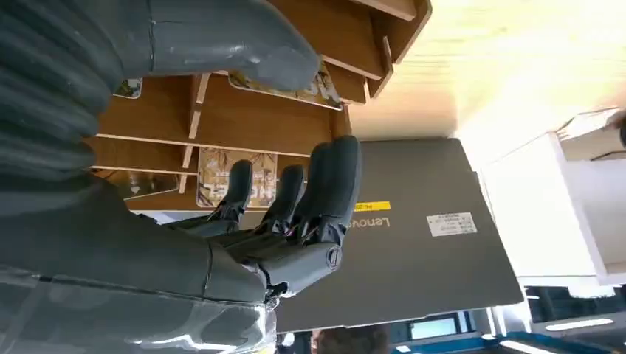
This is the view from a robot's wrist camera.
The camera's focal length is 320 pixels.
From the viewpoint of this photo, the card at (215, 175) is 20.7 centimeters away.
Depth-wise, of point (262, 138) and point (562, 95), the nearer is point (262, 138).
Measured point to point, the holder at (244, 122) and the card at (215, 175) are 4.0 centimeters apart.
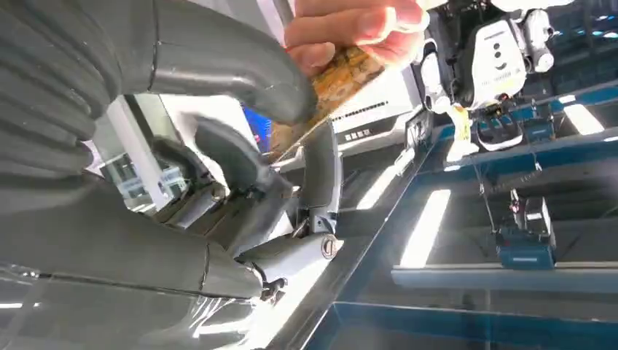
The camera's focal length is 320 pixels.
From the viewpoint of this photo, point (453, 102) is 175.4 centimeters away.
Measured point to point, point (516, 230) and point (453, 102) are 82.1 centimeters apart.
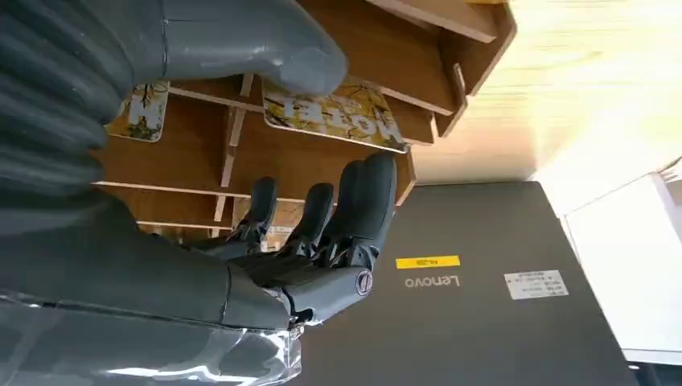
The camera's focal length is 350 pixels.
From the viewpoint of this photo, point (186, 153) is 17.6 centimeters away.
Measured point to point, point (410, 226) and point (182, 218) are 29.0 centimeters apart.
